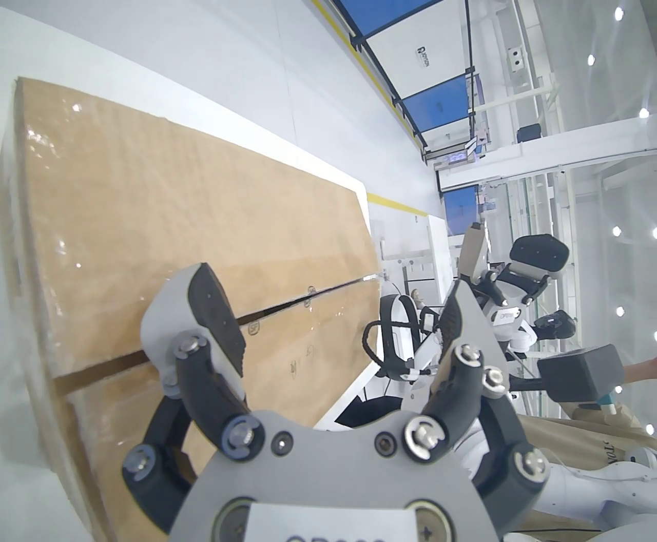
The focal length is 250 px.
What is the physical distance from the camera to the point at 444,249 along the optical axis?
200.8 centimetres

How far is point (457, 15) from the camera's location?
86.24 inches

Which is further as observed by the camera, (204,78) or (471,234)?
(204,78)

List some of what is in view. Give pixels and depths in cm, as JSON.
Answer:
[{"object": "box", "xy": [179, 206], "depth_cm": 12.8}]

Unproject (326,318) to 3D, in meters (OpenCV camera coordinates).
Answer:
(-0.007, 0.047, 0.241)

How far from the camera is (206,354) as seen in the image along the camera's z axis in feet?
0.249

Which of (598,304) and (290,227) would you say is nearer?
(290,227)

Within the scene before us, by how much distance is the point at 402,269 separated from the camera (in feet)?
10.477

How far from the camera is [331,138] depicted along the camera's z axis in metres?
1.917

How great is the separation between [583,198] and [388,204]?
5402 mm

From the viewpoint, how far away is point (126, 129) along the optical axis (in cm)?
11.1

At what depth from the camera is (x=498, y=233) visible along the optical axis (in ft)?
19.784

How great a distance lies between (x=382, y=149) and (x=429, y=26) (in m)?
1.257

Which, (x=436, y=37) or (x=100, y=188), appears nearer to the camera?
(x=100, y=188)

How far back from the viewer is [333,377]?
254mm

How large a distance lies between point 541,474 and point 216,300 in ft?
0.394

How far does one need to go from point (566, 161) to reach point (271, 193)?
280.74 inches

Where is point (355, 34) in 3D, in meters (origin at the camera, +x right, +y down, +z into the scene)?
(0.214, -2.378, 2.326)
